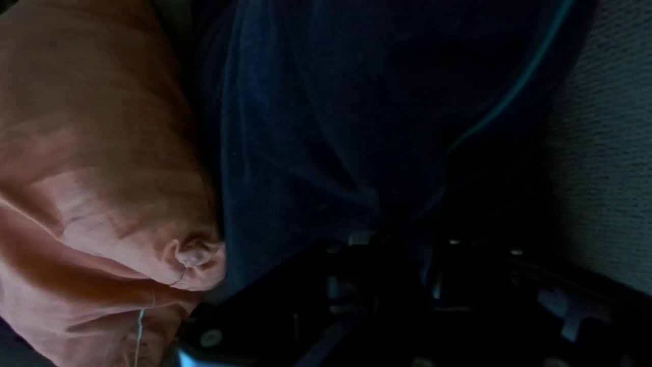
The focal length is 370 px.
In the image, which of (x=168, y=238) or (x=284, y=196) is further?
(x=168, y=238)

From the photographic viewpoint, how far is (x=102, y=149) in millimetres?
255

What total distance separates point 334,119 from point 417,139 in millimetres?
36

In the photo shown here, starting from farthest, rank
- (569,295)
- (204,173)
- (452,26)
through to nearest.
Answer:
(204,173)
(452,26)
(569,295)

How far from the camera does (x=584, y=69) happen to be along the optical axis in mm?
158

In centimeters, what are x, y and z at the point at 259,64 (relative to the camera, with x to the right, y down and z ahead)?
(-3.3, -5.6, 17.6)

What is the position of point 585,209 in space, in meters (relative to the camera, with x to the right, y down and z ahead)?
(0.123, 0.012, 0.180)

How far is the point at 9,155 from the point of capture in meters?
0.263

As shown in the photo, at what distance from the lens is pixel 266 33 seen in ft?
0.561

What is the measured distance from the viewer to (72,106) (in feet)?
0.862

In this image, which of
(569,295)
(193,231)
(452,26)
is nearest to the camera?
(569,295)

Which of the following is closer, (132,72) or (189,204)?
(189,204)

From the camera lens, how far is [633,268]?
175mm

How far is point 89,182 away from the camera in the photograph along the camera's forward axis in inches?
9.90

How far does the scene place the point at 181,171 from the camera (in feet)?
0.840

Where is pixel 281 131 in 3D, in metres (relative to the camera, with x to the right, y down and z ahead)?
(-0.022, -0.025, 0.177)

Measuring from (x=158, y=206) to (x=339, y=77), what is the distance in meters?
0.156

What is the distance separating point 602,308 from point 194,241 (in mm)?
209

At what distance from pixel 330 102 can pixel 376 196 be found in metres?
0.044

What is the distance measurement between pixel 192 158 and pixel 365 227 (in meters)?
0.158

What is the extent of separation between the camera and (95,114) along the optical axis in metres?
0.263

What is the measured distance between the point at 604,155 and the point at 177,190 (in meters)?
0.238

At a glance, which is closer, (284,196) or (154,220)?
(284,196)
